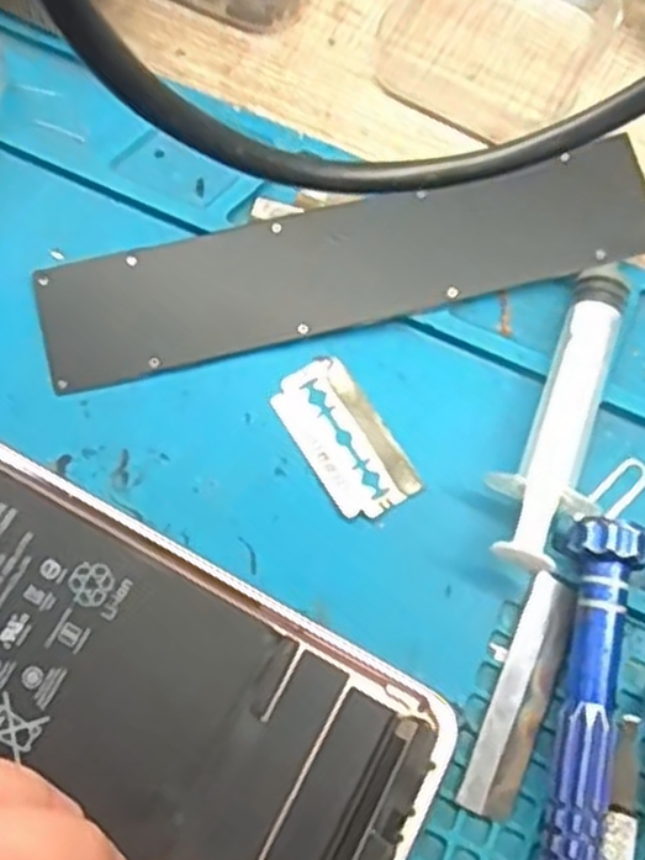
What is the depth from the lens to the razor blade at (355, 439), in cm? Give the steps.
Edge pixels: (296, 370), (389, 511)
True span across the line of sight ≈ 4.4 cm
Span in the image = √((389 - 296)² + (511 - 370)²) = 169 px
Focal length ≈ 910 px
Depth = focal length × true span / span in the image = 910 × 4.4 / 169 = 23.7 cm
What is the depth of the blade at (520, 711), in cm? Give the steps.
Edge pixels: (560, 580), (478, 817)
True span across the line of sight ≈ 5.9 cm
Span in the image = √((560 - 478)² + (817 - 580)²) = 251 px
Depth = focal length × true span / span in the image = 910 × 5.9 / 251 = 21.4 cm
